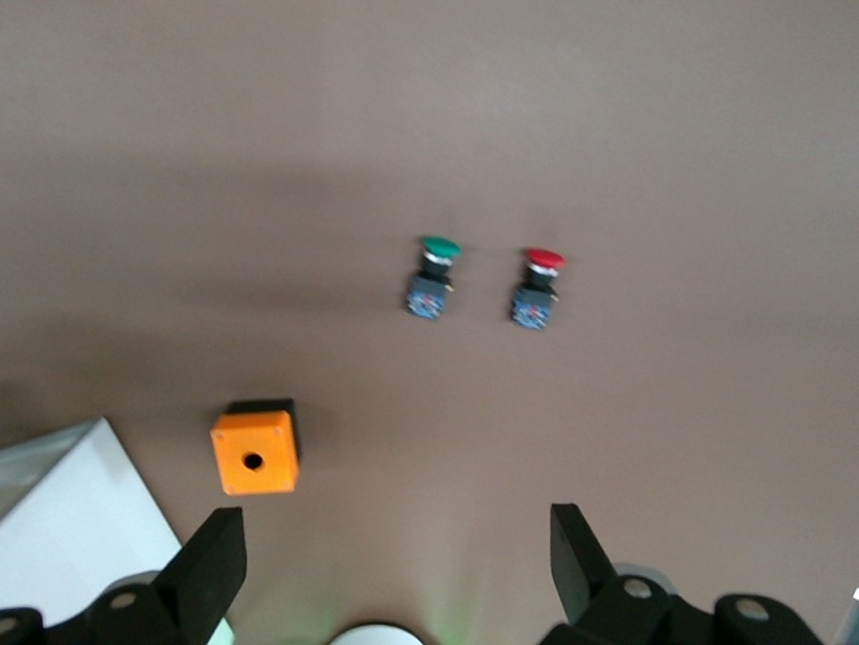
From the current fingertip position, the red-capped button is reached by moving 5.0 in to the right, 3.3 in up and 14.6 in forward.
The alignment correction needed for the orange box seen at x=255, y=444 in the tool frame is 6.6 in to the left and 4.1 in down.
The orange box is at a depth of 21.0 in.
